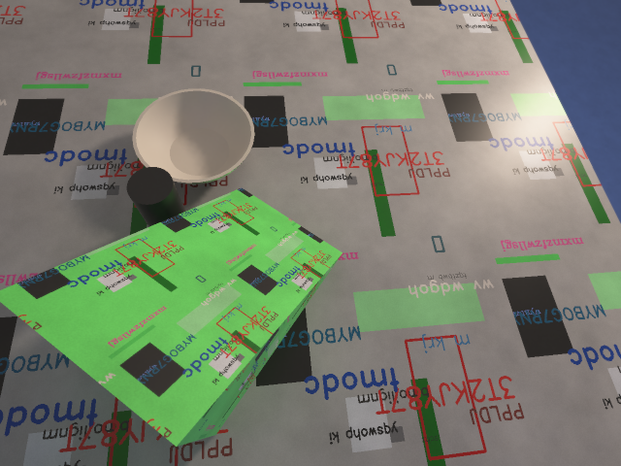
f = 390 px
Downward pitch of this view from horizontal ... 64 degrees
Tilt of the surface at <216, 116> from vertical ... 43 degrees
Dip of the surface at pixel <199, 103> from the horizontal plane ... 57 degrees
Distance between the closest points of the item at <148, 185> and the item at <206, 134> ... 1 cm
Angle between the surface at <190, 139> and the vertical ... 90 degrees
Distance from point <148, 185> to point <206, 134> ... 12 cm
